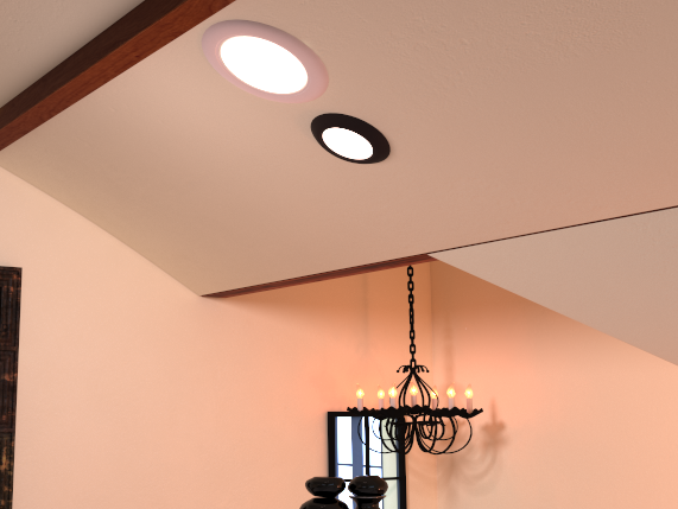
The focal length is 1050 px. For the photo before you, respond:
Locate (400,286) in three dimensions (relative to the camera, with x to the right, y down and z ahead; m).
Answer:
(0.31, 0.16, 5.32)

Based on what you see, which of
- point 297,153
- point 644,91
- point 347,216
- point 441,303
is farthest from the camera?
point 441,303

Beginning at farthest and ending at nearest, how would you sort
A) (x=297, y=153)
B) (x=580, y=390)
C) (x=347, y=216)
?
(x=580, y=390)
(x=347, y=216)
(x=297, y=153)

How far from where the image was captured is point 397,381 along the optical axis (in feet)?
17.1

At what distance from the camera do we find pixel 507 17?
2.33 m

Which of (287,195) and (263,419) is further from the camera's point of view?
(263,419)

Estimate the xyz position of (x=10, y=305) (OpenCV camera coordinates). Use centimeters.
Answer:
(-129, 20, 404)

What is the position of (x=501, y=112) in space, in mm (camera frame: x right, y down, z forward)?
(397, -351, 2635)

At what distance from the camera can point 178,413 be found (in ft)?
14.7

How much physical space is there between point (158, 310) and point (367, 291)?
115cm

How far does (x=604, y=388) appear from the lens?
451 cm

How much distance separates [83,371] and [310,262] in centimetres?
112

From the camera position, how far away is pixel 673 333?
294cm

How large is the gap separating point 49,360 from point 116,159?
3.19 ft

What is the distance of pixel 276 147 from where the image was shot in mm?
3212

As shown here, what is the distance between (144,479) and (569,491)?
182cm

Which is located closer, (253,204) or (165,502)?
(253,204)

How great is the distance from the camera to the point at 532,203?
2.93 meters

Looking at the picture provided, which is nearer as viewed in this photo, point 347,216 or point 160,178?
point 347,216

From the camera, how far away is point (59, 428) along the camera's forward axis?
416 centimetres

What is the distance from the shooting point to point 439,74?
259 centimetres

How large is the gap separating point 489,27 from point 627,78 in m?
0.32

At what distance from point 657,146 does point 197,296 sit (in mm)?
2538
